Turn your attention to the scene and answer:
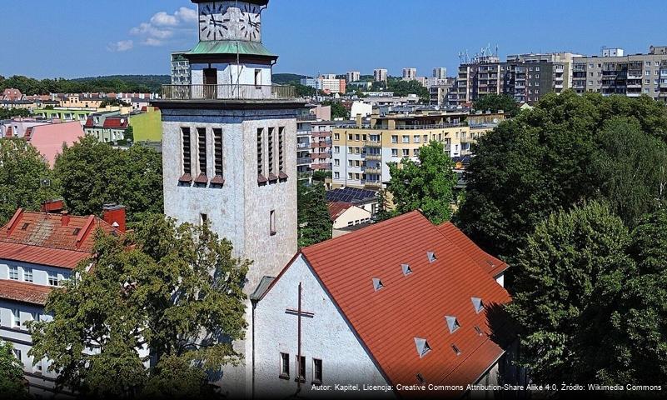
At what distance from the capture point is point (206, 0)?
28359mm

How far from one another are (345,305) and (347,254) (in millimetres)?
2562

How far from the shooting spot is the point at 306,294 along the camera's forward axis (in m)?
25.9

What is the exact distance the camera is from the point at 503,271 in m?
38.2

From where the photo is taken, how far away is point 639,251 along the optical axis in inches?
1001

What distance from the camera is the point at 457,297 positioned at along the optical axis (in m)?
30.7

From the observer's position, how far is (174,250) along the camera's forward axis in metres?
24.6

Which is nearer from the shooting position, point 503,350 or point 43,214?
point 503,350

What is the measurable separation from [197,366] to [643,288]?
16.4 m

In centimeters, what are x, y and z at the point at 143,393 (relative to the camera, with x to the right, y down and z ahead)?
(-624, 637, 2277)

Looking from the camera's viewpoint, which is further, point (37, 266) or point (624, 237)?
point (37, 266)

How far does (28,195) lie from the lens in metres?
54.0

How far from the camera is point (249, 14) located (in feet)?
94.0

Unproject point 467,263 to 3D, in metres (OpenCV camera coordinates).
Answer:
(6.60, 3.13, 34.06)

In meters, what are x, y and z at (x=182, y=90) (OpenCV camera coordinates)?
(-6.23, -4.52, 28.59)

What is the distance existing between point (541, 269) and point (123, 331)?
16.2 m

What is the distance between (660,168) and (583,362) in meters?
18.3

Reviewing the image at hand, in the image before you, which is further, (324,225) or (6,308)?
(324,225)

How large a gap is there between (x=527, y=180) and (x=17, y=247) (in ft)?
97.7

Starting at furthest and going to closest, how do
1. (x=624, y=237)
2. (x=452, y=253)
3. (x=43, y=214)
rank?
1. (x=43, y=214)
2. (x=452, y=253)
3. (x=624, y=237)

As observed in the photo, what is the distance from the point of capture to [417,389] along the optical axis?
2391cm

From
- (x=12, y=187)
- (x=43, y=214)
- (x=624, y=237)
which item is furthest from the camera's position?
(x=12, y=187)

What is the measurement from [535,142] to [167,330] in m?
28.0
